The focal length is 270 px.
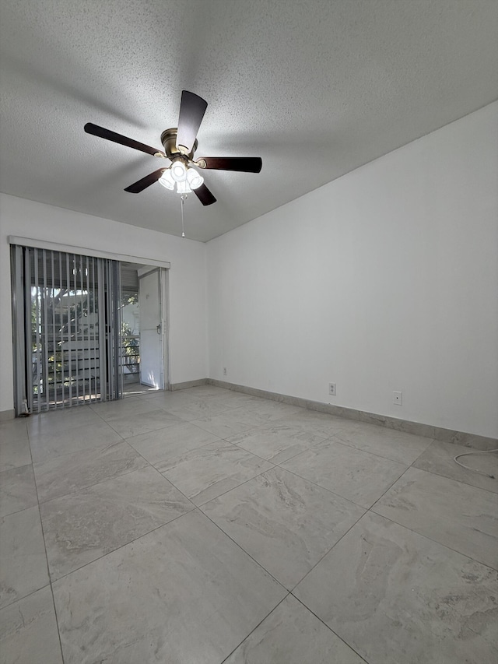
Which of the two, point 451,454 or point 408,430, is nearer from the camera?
point 451,454

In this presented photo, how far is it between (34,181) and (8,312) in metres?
1.53

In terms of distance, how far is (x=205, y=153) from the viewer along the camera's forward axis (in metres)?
2.56

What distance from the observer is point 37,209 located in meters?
3.40

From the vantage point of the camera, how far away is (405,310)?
2.52 m

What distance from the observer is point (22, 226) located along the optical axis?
3301 mm

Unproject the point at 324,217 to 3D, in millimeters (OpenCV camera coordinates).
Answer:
(885, -1348, 3174)

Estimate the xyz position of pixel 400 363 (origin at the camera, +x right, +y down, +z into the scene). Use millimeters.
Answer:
(1443, 297, 2568)

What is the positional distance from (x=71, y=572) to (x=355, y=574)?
1.17 meters

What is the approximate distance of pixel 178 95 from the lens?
1.90 meters

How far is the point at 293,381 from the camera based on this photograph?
3564 millimetres

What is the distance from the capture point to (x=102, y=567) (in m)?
1.14

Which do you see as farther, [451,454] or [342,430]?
[342,430]

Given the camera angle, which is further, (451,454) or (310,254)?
(310,254)

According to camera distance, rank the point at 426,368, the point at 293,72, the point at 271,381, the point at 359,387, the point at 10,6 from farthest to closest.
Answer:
the point at 271,381 > the point at 359,387 > the point at 426,368 > the point at 293,72 > the point at 10,6

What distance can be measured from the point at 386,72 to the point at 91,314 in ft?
13.3

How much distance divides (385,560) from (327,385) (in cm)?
208

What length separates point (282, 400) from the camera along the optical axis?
3707mm

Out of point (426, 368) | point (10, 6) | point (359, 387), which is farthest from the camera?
point (359, 387)

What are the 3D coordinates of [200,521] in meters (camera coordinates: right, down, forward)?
(-0.25, 0.99, 1.40)

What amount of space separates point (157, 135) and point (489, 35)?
2281mm

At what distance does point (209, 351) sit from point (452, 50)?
14.7 ft

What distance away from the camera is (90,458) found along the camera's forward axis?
6.99ft
